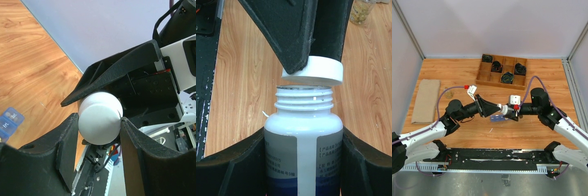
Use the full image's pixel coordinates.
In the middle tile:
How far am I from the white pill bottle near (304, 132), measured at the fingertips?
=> 6.0 centimetres
